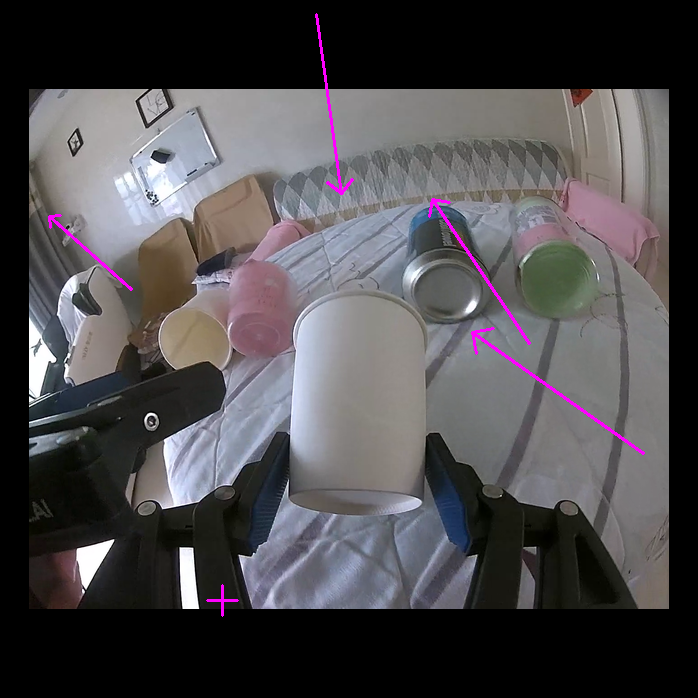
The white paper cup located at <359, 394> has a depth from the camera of 9.6 centimeters.
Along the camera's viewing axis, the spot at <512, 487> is 10.1 centimeters out.
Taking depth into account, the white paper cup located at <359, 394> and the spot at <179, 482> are 16.5 centimeters apart.
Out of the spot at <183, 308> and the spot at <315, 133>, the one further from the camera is the spot at <315, 133>.
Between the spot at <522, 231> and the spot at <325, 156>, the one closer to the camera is the spot at <522, 231>.
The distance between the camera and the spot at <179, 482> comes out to 16.1 centimeters.
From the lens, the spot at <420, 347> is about 12.0 centimeters away.
